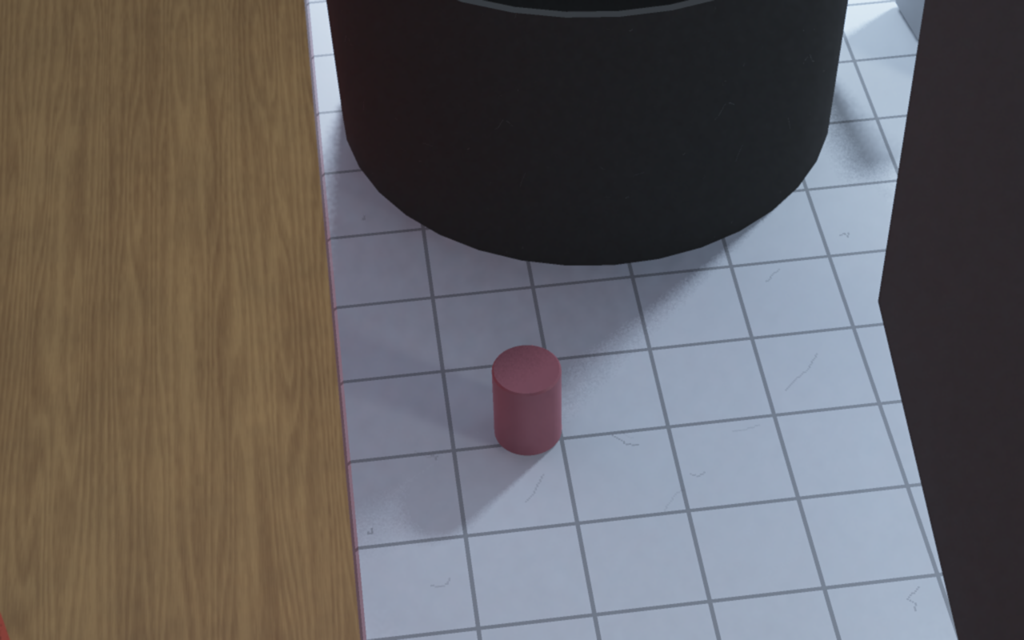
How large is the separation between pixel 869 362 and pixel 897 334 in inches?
4.50

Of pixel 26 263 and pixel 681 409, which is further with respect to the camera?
pixel 26 263

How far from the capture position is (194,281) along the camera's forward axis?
1.75 metres

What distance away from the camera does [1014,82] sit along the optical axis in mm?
440

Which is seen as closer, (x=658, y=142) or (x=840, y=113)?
(x=658, y=142)

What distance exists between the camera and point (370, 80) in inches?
28.15

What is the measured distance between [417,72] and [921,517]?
226mm

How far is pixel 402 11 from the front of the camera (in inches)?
26.44

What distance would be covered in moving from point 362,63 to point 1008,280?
320 mm

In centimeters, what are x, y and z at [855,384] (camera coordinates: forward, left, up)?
(68.5, -11.8, -2.2)

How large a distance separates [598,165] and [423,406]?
0.10 metres

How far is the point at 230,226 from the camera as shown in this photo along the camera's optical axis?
179.5 centimetres

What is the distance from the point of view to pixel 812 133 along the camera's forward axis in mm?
744

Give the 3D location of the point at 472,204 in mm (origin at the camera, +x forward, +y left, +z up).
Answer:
(719, 14, 42)

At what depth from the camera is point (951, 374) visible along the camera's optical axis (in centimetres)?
51.3

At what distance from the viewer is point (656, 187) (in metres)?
0.70
